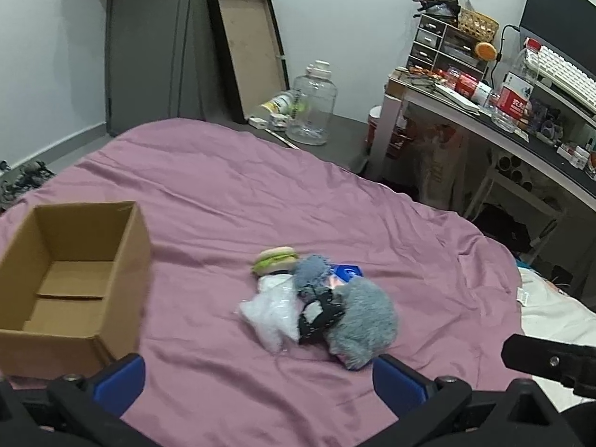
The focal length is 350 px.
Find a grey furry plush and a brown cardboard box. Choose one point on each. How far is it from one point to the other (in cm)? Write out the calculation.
Grey furry plush: at (367, 327), depth: about 34.7 cm
Brown cardboard box: at (59, 306), depth: about 38.2 cm
Offset across the image: about 35.6 cm
Depth offset = 38.2 - 34.7 = 3.5 cm
Total distance = sqrt(offset across the image^2 + depth offset^2) = sqrt(35.6^2 + 3.5^2) = 35.8 cm
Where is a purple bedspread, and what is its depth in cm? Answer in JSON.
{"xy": [220, 195], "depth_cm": 58.1}
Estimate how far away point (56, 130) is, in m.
1.355
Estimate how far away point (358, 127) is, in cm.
102.7
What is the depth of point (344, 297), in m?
0.372
